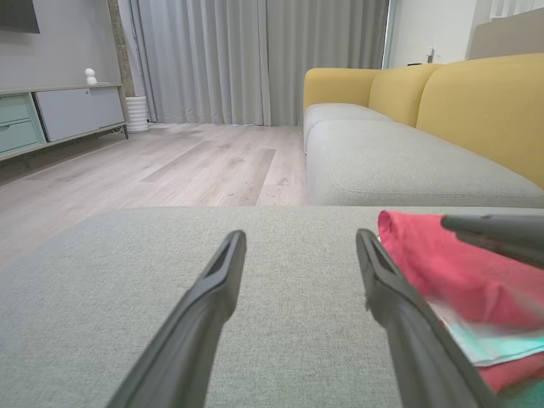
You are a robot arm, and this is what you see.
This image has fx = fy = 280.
- In the actual world, the point at (270,221) is how far from the point at (278,67)?
- about 345.8 cm
- 300 cm: is the point at (77,207) farther than that from the camera? Return a boolean.
- false
- How far does the point at (514,37) lie from the point of view of this shot?
- about 116.7 cm
